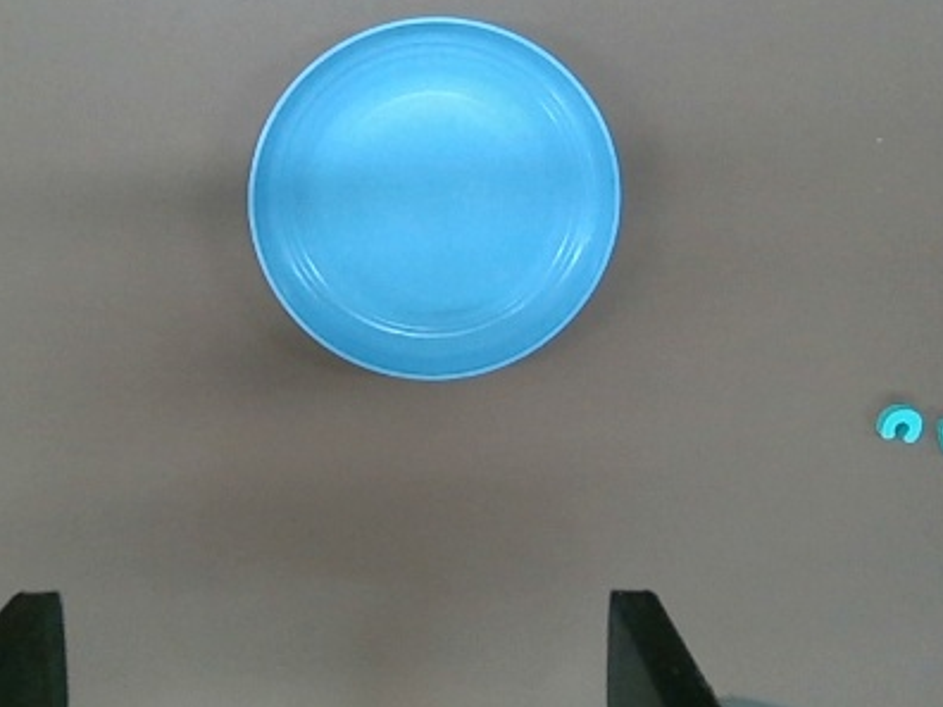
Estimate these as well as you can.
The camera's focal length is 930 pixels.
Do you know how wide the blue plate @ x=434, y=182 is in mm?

About 196mm, judging by the image.

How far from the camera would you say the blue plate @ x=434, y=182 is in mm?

Approximately 509mm.

